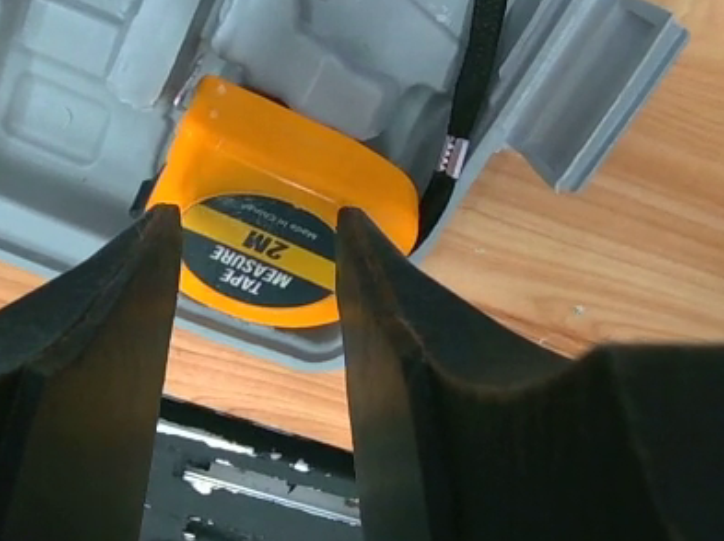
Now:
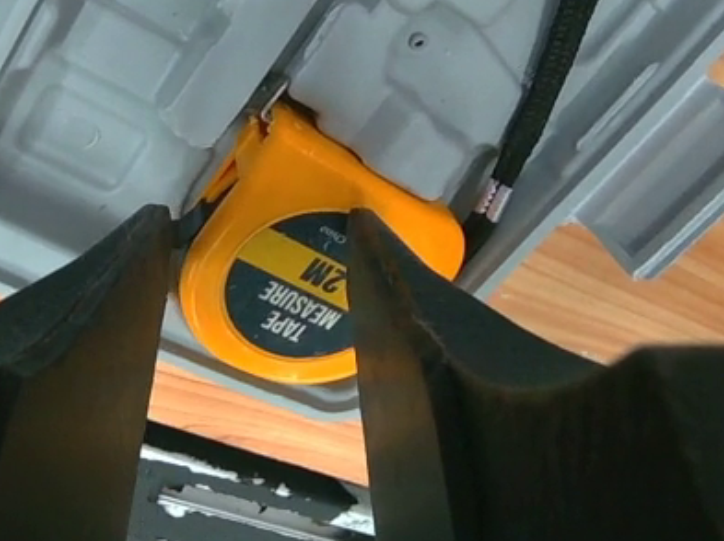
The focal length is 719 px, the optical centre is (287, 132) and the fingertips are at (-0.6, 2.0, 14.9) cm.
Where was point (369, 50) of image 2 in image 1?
[276, 4]
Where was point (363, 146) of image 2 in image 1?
[289, 93]
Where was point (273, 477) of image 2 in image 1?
[290, 453]
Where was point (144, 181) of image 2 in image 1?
[116, 152]
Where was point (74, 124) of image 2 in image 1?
[49, 107]
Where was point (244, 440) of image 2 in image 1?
[254, 412]
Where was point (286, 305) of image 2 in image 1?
[237, 265]
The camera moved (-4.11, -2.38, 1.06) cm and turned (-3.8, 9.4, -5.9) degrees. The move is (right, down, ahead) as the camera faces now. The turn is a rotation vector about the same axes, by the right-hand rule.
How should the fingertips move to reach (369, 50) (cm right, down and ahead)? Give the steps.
In image 1: (276, 4)
Lens distortion: small
Without the rotation = (276, 4) rotated by (3.8, -9.4, 5.9) degrees = (172, -55)
Disparity in x = 172 − 369 = -197 px
Pixels from centre = 172 − 287 = -115 px
Depth = (focal length × move right − pixels from centre × move ahead) ÷ disparity = (719 × (-4.11) − (-115) × 1.06) ÷ (-197) = (-2955.09 − (-121.9)) ÷ (-197) = -2833.19 ÷ (-197) = 14.4 cm
Right of the camera = (x − centre x) × depth ÷ focal length = (369 − 287) × 14.4 ÷ 719 = 1.6 cm
Down from the camera = (y − centre y) × depth ÷ focal length = (50 − 132) × 14.4 ÷ 719 = -1.6 cm
From the fingertips = (right, down, depth) − fingertips = (1.6, -1.6, 14.4) − (-0.6, 2.0, 14.9) = (2.2, -3.6, -0.5) cm
Between the fingers? no
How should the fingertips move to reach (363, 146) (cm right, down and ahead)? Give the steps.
In image 1: (289, 93)
Lens distortion: small
Without the rotation = (289, 93) rotated by (3.8, -9.4, 5.9) degrees = (176, 38)
Disparity in x = 176 − 363 = -187 px
Pixels from centre = 176 − 287 = -111 px
Depth = (focal length × move right − pixels from centre × move ahead) ÷ disparity = (719 × (-4.11) − (-111) × 1.06) ÷ (-187) = (-2955.09 − (-117.66)) ÷ (-187) = -2837.43 ÷ (-187) = 15.2 cm
Right of the camera = (x − centre x) × depth ÷ focal length = (363 − 287) × 15.2 ÷ 719 = 1.6 cm
Down from the camera = (y − centre y) × depth ÷ focal length = (146 − 132) × 15.2 ÷ 719 = 0.3 cm
From the fingertips = (right, down, depth) − fingertips = (1.6, 0.3, 15.2) − (-0.6, 2.0, 14.9) = (2.2, -1.7, 0.3) cm
Between the fingers? maybe
